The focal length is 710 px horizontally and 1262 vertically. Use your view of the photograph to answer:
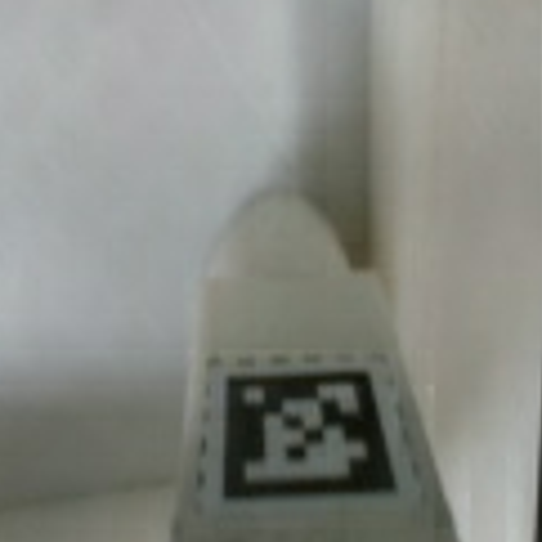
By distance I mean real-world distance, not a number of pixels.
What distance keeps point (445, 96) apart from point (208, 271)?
5.4cm

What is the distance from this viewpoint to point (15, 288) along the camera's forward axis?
0.484ft

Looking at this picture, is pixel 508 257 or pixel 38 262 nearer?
pixel 508 257

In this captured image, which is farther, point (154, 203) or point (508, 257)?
point (154, 203)

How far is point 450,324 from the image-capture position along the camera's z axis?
128 mm

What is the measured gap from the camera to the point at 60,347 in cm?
15.1

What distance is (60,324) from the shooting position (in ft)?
0.491

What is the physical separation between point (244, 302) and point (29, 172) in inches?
2.45

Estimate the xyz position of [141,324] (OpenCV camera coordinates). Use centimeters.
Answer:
(-2.8, 0.6, 15.1)

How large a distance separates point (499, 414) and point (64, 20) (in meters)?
0.093

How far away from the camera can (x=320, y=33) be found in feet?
0.467

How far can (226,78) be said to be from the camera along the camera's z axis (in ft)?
0.468

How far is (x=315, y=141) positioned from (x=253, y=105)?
0.014 meters

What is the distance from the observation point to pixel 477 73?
0.392 ft

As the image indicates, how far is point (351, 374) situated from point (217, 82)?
0.061 m

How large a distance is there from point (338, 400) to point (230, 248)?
0.059m

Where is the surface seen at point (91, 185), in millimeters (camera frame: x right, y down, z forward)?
(-37, -10, 145)

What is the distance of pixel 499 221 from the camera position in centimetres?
12.4

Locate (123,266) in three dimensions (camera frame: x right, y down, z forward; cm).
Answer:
(-3.1, -0.1, 14.8)

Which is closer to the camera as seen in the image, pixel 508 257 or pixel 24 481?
pixel 508 257

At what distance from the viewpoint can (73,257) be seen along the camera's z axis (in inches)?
5.79
